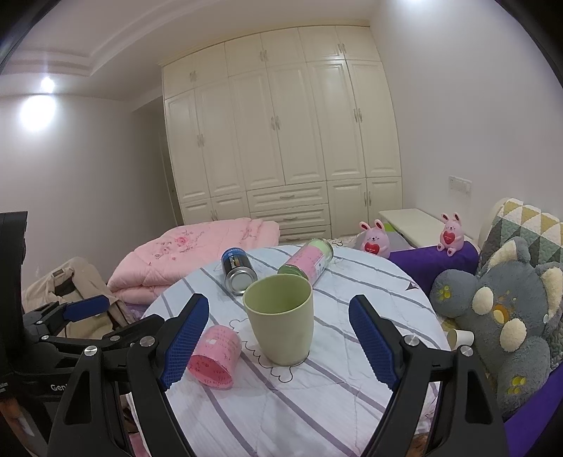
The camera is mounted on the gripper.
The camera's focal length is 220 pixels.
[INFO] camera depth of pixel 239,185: 211.2 cm.
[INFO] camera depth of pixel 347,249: 53.8 cm.
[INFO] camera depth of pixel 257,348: 28.1 cm.
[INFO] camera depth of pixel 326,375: 21.8 cm.
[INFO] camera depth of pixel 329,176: 198.3 cm.
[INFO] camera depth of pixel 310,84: 167.1 cm.
